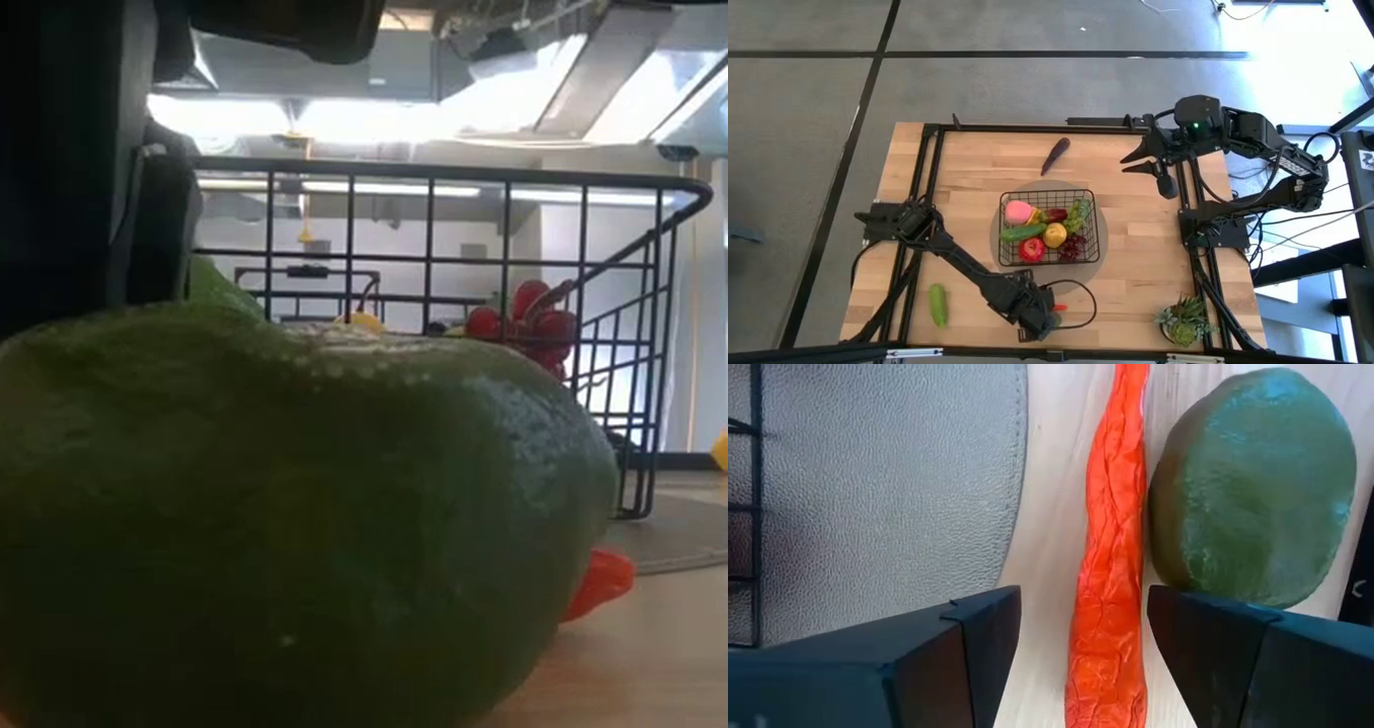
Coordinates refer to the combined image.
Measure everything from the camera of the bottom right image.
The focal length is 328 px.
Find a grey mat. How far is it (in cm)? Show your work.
Location: (880, 496)
Opposite edges: (764, 504), (1017, 504)
Size in pixels = 1017 − 764 = 253 px
Physical size ≈ 9.8 cm
Distance = focal length × physical size ÷ size in pixels = 328 × 9.8 ÷ 253 = 12.7 cm
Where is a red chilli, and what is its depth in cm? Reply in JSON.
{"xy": [1117, 536], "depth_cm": 11.1}
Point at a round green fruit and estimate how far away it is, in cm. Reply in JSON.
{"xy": [1248, 485], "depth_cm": 9.2}
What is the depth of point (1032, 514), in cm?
13.3
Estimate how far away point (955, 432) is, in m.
0.127
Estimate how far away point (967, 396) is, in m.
0.127
